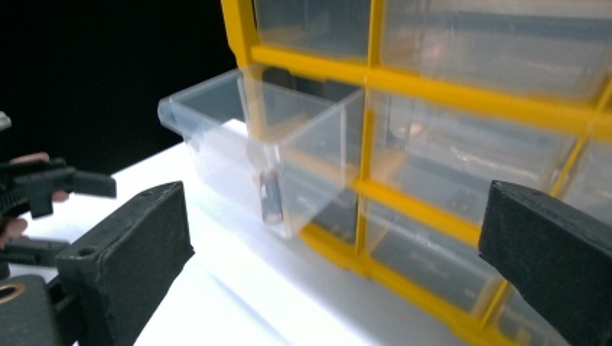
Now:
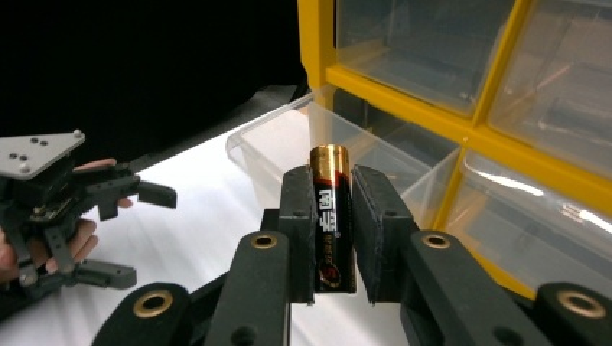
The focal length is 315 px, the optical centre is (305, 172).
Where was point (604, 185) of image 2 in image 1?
[465, 90]
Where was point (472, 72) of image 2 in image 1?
[362, 23]
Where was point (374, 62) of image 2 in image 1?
[290, 34]
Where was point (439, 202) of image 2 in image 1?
[360, 149]
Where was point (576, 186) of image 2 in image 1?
[448, 96]
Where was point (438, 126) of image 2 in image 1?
[345, 75]
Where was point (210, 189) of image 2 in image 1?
hidden
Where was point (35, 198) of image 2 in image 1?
out of view
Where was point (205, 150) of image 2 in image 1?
[153, 164]
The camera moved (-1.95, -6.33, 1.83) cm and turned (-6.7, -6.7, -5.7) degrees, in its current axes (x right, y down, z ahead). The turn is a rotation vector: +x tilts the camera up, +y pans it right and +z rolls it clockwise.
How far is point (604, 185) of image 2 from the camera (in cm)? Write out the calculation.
Same point in image 1: (465, 90)
Lens distortion: small
Corrected for the turn = (465, 90) rotated by (6.7, 6.7, 5.7) degrees = (532, 62)
Disparity in y = 62 - 185 = -123 px
Pixels from centre = 62 - 172 = -110 px
Depth = (focal length * move down - pixels from centre * move ahead) / disparity = (315 * (-6.33) - (-110) * 1.83) / (-123) = (-1993.95 - (-201.3)) / (-123) = -1792.65 / (-123) = 14.6 cm
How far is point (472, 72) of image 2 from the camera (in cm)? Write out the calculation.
Same point in image 1: (362, 23)
Lens distortion: small
Corrected for the turn = (362, 23) rotated by (6.7, 6.7, 5.7) degrees = (424, -22)
Disparity in y = -22 - 72 = -94 px
Pixels from centre = -22 - 172 = -194 px
Depth = (focal length * move down - pixels from centre * move ahead) / disparity = (315 * (-6.33) - (-194) * 1.83) / (-94) = (-1993.95 - (-355.02)) / (-94) = -1638.93 / (-94) = 17.4 cm
